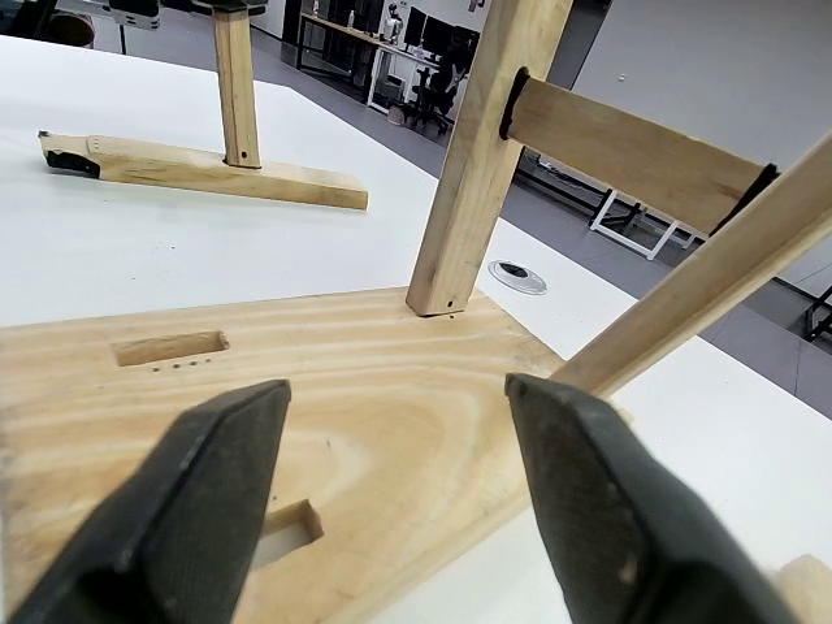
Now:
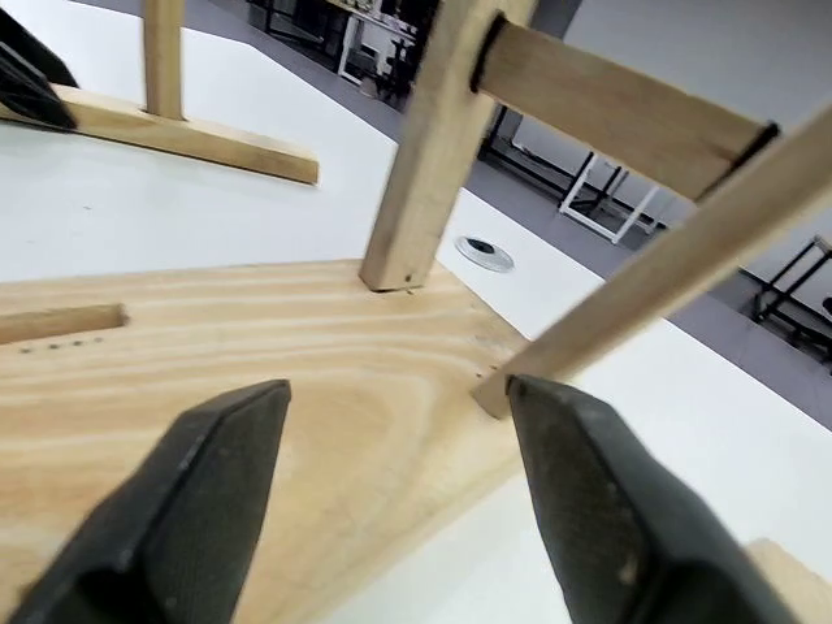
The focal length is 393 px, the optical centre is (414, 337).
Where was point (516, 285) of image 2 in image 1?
[550, 307]
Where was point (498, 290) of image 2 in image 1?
[532, 312]
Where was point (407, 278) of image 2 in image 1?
[449, 304]
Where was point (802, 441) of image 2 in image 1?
out of view
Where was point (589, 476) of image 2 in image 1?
on the gripper
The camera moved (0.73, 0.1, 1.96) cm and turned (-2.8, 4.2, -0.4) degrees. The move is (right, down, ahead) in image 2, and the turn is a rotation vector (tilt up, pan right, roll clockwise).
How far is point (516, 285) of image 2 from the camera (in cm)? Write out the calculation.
In image 1: (550, 307)
Lens distortion: small
Without the rotation = (550, 307) rotated by (2.8, -4.2, 0.4) degrees = (519, 289)
Shift in y = 289 - 285 = 4 px, too small to triangulate
Depth ≈ 35.0 cm
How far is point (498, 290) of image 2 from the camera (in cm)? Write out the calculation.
In image 1: (532, 312)
Lens distortion: small
Without the rotation = (532, 312) rotated by (2.8, -4.2, 0.4) degrees = (502, 294)
Shift in x = 502 - 498 = 4 px, too small to triangulate
Depth ≈ 32.8 cm
